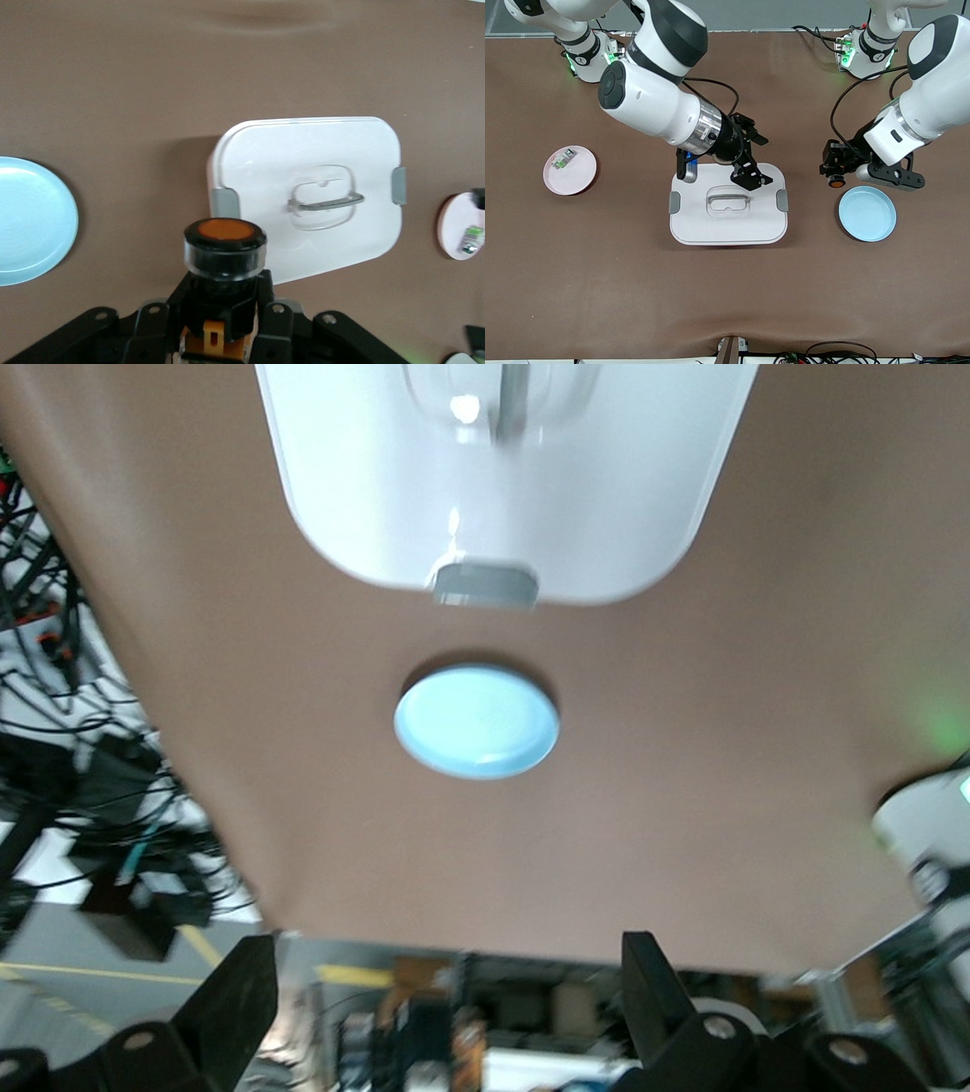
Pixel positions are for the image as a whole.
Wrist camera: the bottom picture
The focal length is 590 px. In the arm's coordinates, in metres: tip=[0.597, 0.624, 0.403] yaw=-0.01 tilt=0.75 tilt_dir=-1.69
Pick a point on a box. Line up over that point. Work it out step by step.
Box: pixel (499, 470)
Where the gripper would land: (508, 499)
Offset right in the picture ≈ -0.005 m
Offset up in the picture ≈ 0.016 m
Picture right, in the arm's axes = (cos(yaw), sin(yaw)) = (cos(-0.01), sin(-0.01)) = (1.000, -0.010)
Picture up, in the arm's axes = (-sin(yaw), cos(yaw)) = (0.010, 1.000)
Move = offset right · picture right + offset up · picture up = -0.005 · (1.000, -0.010) + 0.016 · (0.010, 1.000) = (-0.005, 0.016) m
Goal = tip + move = (0.597, 0.624) + (-0.005, 0.016) = (0.592, 0.640) m
Distance to move = √((-0.005)² + 0.016²) = 0.017 m
Lined up to begin with (within 0.02 m)? 0.017 < 0.02, so yes
